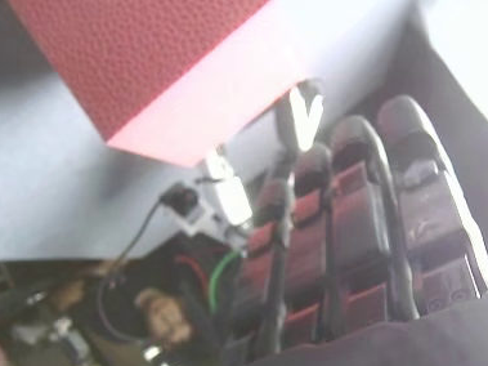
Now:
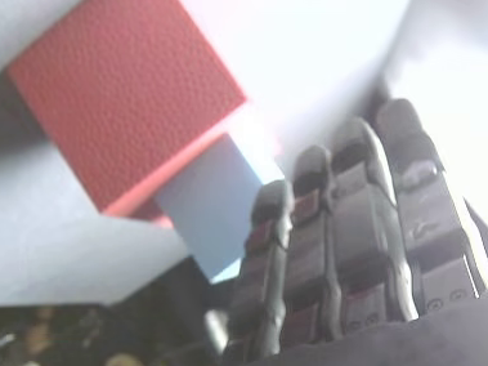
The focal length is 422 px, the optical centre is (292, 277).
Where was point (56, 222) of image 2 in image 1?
[68, 168]
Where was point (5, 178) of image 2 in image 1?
[9, 116]
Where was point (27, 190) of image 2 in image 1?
[34, 130]
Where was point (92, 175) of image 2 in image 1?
[94, 99]
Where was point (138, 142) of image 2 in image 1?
[144, 56]
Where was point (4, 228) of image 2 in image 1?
[14, 174]
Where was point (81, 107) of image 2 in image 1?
[79, 19]
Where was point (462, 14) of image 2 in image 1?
out of view
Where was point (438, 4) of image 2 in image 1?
out of view
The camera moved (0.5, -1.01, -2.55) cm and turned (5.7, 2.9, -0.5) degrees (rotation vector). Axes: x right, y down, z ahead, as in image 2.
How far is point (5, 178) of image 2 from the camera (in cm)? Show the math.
Same point in image 1: (9, 116)
Lens distortion: small
Corrected for the turn = (9, 116) rotated by (-5.7, -2.9, 0.5) degrees = (-12, 155)
Disparity in y = 155 - 178 = -23 px
Pixels from centre = 155 - 277 = -122 px
Depth = (focal length * move down - pixels from centre * move ahead) / disparity = (422 * (-1.01) - (-122) * (-2.55)) / (-23) = (-426.22 - 311.1) / (-23) = -737.32 / (-23) = 32.1 cm
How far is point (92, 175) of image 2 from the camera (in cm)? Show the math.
Same point in image 1: (94, 99)
Lens distortion: small
Corrected for the turn = (94, 99) rotated by (-5.7, -2.9, 0.5) degrees = (77, 141)
Disparity in y = 141 - 175 = -34 px
Pixels from centre = 141 - 277 = -136 px
Depth = (focal length * move down - pixels from centre * move ahead) / disparity = (422 * (-1.01) - (-136) * (-2.55)) / (-34) = (-426.22 - 346.8) / (-34) = -773.02 / (-34) = 22.7 cm
